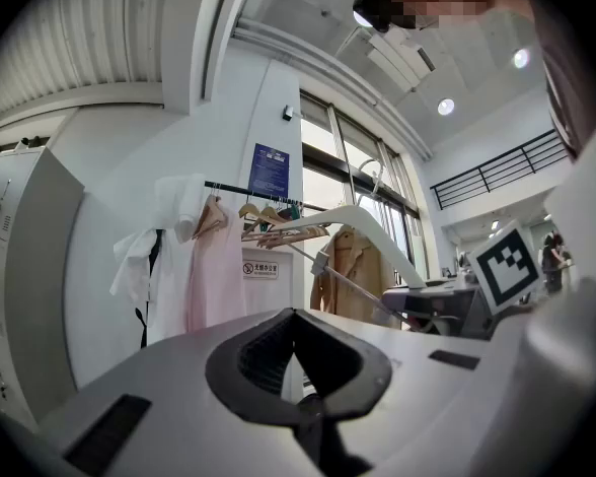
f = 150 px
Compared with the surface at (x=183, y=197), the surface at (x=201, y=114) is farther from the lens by 0.486 m.
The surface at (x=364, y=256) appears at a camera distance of 0.766 m.
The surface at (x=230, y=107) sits 1.108 m from the camera.
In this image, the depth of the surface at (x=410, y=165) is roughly 3.698 m.
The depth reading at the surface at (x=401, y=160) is 3.923 m.
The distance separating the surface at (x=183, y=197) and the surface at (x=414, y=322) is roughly 0.694 m.
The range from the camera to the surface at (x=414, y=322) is 0.159 m.
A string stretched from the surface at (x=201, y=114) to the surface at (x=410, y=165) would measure 5.084 m.
